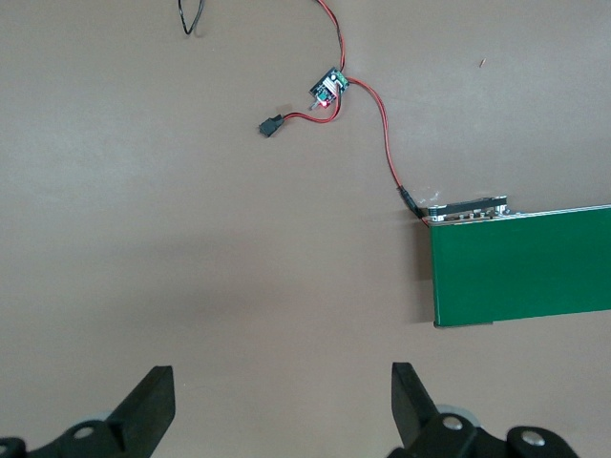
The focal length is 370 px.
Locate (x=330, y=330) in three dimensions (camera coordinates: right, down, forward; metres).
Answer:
(0.037, 0.161, 0.612)

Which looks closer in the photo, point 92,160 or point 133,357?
point 92,160

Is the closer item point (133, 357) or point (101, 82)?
point (101, 82)

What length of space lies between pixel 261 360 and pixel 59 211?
1.332 ft

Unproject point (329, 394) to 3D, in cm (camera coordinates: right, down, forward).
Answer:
(3.7, 27.7, 63.3)

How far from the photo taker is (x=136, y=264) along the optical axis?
0.599 meters

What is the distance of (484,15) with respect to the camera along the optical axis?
0.523 m

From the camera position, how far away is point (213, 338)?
2.031 ft

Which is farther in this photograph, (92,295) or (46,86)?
(92,295)

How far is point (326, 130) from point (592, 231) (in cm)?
39.7

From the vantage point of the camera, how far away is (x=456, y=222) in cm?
50.9

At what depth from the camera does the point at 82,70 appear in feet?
1.797

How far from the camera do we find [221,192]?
1.890 feet

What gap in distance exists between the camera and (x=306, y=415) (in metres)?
0.641

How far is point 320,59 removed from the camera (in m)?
0.539

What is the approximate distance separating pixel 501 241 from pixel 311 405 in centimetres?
40.9

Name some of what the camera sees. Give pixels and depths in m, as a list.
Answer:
- small circuit board (329, 86): 0.535 m
- long dark-green conveyor belt (525, 268): 0.514 m

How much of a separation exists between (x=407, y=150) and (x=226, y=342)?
42.5 centimetres
